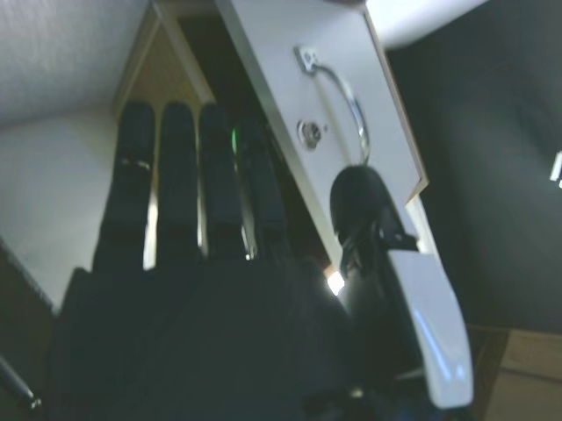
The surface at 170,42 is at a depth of 20.2 centimeters.
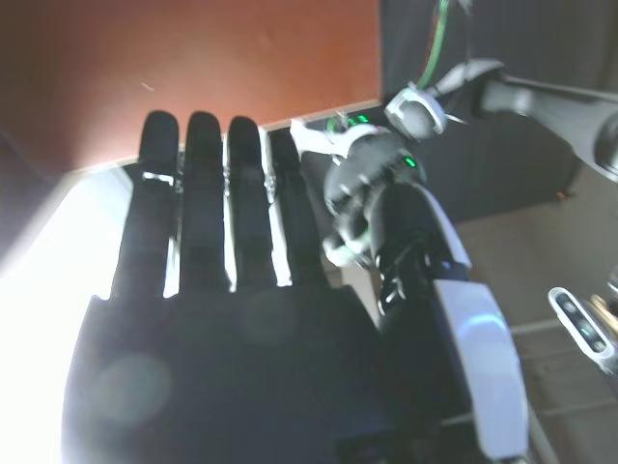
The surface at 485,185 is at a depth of 103.9 centimeters.
